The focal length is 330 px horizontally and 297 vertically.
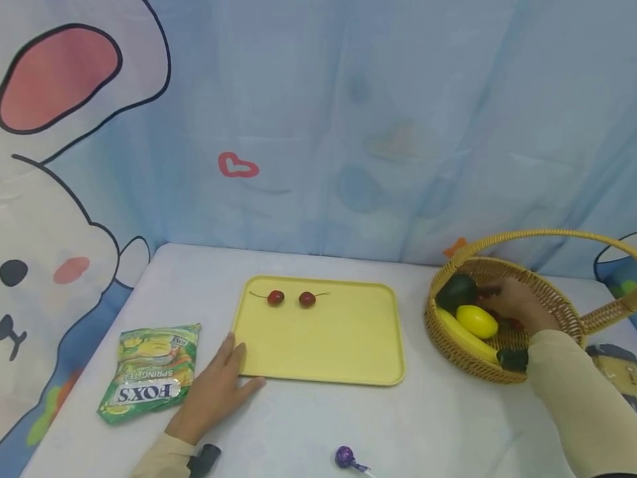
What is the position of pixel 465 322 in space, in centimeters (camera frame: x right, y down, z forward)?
(26.2, 16.6, 58.0)

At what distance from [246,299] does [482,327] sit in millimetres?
438

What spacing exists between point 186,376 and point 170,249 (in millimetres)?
328

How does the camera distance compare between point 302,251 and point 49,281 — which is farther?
point 302,251

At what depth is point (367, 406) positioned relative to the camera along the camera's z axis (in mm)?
517

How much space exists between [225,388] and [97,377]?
22.8cm

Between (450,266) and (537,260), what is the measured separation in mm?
309

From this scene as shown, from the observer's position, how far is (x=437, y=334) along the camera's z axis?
0.569 meters

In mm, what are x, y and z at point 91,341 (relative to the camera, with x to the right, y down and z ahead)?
(-388, 194, 555)

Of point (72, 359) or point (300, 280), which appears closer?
point (72, 359)

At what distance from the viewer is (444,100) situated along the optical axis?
0.431m

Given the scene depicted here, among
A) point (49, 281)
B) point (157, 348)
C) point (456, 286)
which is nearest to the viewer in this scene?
point (49, 281)

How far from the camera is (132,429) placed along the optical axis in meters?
0.476

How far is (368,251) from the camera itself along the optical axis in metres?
0.724

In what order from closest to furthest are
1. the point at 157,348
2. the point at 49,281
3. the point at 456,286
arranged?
the point at 49,281 → the point at 157,348 → the point at 456,286

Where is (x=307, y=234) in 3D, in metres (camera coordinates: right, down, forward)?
(-0.025, -0.010, 0.699)

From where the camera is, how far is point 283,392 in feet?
1.710

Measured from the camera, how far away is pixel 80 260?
50.9cm

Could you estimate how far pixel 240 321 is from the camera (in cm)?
60.8

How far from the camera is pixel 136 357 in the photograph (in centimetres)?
52.3

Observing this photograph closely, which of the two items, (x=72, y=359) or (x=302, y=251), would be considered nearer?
(x=72, y=359)

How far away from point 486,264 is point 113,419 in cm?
70.8

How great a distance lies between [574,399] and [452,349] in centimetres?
19.8
